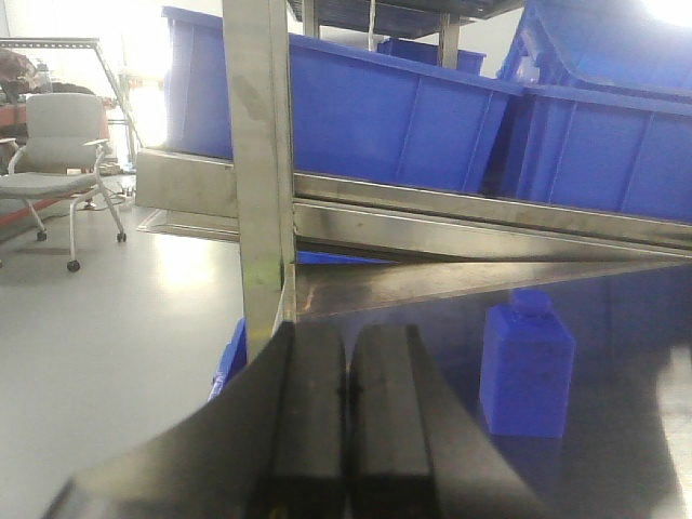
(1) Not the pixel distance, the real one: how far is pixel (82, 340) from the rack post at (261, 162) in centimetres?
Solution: 160.7 cm
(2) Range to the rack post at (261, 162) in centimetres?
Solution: 59.1 cm
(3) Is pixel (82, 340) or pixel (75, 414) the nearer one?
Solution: pixel (75, 414)
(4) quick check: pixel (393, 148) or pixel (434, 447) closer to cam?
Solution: pixel (434, 447)
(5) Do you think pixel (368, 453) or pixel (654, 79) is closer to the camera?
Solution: pixel (368, 453)
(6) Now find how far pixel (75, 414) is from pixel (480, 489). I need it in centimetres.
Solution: 167.6 cm
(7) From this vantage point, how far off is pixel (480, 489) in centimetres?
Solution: 6.5 cm
